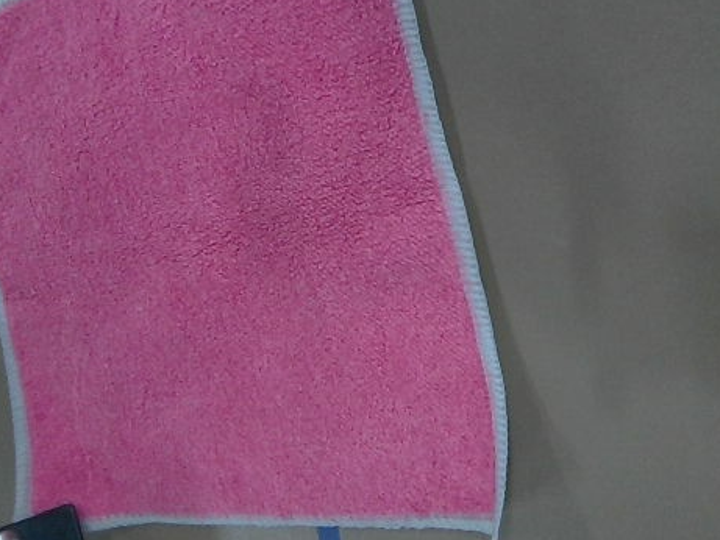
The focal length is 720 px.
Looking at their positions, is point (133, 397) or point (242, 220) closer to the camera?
point (242, 220)

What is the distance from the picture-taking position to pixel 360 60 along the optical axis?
0.787 feet

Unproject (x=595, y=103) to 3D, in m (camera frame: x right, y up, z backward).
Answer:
(0.070, 0.049, -0.209)

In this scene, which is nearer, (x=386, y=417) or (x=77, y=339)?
(x=386, y=417)

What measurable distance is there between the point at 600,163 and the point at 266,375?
150 millimetres

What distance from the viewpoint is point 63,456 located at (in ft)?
1.167

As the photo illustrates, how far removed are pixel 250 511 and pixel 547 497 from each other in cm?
12.6

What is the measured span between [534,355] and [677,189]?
0.225 ft

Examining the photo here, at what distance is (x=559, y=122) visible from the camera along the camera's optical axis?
8.45 inches

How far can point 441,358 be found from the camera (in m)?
0.247

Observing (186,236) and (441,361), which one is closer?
(441,361)

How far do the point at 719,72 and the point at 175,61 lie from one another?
192mm

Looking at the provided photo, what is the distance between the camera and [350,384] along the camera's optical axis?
26.7cm

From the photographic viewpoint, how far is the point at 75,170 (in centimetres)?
31.4

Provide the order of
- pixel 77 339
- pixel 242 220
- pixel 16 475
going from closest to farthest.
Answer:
1. pixel 242 220
2. pixel 77 339
3. pixel 16 475

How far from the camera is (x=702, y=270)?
8.05 inches

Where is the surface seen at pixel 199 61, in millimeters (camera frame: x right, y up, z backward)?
(-61, 79, -272)

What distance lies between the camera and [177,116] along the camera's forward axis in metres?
0.282

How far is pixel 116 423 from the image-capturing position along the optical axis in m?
0.333

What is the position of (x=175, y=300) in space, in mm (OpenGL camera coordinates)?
(-75, -12, -300)

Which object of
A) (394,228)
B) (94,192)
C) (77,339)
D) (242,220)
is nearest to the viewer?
(394,228)

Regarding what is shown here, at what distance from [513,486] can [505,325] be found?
2.22 inches
